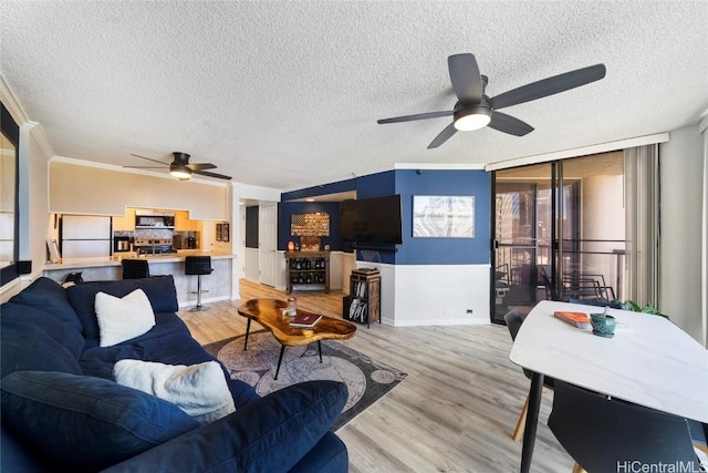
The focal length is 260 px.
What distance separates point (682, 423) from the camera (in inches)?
34.4

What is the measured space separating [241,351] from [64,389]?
2375 millimetres

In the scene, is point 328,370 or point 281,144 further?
point 281,144

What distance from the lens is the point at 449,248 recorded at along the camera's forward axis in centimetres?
400

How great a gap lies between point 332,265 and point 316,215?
1.28m

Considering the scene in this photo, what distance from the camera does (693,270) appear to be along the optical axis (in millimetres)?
2592

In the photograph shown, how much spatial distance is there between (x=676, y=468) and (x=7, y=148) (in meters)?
4.37

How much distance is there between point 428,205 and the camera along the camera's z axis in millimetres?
4000

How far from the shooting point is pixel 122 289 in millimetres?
2400

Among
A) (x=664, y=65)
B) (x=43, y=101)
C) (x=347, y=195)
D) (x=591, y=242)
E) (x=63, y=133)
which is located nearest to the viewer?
(x=664, y=65)

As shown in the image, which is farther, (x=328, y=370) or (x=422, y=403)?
(x=328, y=370)

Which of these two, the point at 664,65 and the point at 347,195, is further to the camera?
the point at 347,195

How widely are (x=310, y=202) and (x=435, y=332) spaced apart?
4.11m

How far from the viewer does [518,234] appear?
154 inches

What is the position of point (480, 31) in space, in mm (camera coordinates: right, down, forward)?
(674, -1089, 1386)

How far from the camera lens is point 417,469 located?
1.53 metres

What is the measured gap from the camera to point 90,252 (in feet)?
15.1

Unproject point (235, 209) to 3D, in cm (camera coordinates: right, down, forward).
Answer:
(-244, -55, 535)

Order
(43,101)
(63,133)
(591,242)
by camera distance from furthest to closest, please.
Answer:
(591,242)
(63,133)
(43,101)

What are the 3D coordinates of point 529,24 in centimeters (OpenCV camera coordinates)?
(90, -109, 134)

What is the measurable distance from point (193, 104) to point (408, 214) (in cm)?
296

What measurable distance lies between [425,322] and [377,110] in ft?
10.1

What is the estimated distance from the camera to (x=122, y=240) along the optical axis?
531 cm
